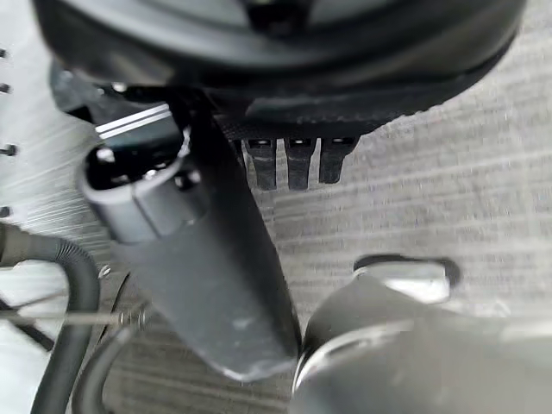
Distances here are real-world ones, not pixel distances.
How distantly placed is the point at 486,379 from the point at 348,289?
0.055m

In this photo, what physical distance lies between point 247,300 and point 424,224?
21.93 inches

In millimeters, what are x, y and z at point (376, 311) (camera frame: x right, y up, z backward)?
(30, -32, -81)

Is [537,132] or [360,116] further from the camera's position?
[537,132]

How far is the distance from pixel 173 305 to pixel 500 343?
0.126m

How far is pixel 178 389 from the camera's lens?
0.758 m

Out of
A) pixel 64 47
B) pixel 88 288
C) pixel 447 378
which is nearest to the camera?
pixel 64 47

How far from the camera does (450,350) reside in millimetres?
97

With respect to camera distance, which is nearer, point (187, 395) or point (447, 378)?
point (447, 378)

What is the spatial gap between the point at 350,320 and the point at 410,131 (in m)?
0.579

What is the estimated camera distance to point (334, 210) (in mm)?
619

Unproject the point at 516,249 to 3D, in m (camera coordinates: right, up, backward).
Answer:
(0.428, -0.073, -0.469)

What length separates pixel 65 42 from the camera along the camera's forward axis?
0.135 ft

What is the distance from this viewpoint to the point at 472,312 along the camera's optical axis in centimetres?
49.2

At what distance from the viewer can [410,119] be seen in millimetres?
559

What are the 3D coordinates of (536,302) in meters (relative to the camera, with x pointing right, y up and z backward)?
(0.452, -0.164, -0.452)

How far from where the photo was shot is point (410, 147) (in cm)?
55.5

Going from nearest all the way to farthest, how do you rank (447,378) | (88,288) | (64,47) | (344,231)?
(64,47) → (447,378) → (88,288) → (344,231)

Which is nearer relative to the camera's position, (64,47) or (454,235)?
(64,47)

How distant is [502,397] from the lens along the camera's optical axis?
0.086m

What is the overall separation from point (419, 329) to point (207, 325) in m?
0.059

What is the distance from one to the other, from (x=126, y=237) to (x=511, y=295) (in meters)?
0.631

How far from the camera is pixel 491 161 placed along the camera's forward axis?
492mm
